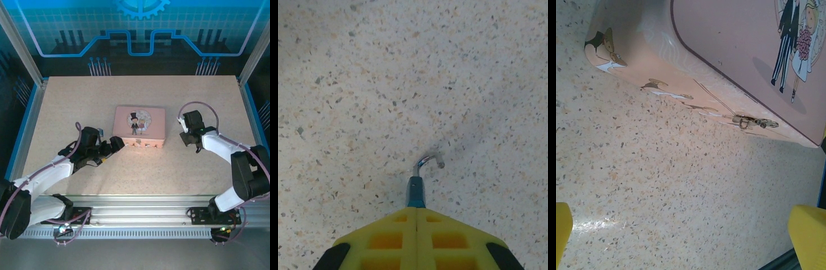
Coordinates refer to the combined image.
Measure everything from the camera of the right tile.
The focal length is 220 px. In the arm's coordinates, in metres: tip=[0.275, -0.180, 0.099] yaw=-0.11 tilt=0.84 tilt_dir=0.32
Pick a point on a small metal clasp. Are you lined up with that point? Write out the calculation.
Small metal clasp: pixel (754, 120)
Going straight down, the gripper lands at: (591, 168)
Gap right in the picture ≈ 0.101 m
Gap up in the picture ≈ 0.032 m
Picture right, in the arm's axes = (cos(yaw), sin(yaw)) = (cos(-0.11), sin(-0.11)) = (0.994, -0.110)
Picture up, in the arm's axes = (-sin(yaw), cos(yaw)) = (0.110, 0.994)
Move = gap right × picture right + gap up × picture up = 0.101 × (0.994, -0.110) + 0.032 × (0.110, 0.994) = (0.104, 0.021) m
Goal = tip + move = (0.275, -0.180) + (0.104, 0.021) = (0.379, -0.159) m
Length of the move = √(0.104² + 0.021²) = 0.106 m
Lined up (within 0.02 m)? 0.106 ≥ 0.02, so no
